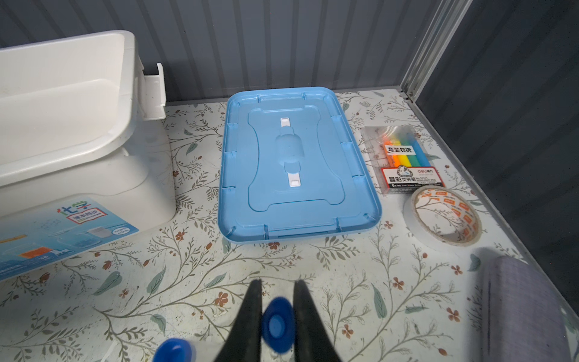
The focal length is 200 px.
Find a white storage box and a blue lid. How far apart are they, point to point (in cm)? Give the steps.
White storage box: at (87, 190), depth ~ 19.8 cm
Blue lid: at (296, 186), depth ~ 33.6 cm
Gap in the image plane ~ 21.6 cm
Depth gap = 33.6 - 19.8 = 13.8 cm
Total distance = sqrt(gap in the image plane**2 + depth gap**2) = sqrt(21.6**2 + 13.8**2) = 25.6 cm
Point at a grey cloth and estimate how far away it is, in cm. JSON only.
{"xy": [515, 312], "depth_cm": 20.9}
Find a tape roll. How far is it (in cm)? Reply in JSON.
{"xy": [441, 217], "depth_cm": 30.8}
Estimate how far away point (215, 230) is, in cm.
30.2
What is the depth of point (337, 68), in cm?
49.6
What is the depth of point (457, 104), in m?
0.426
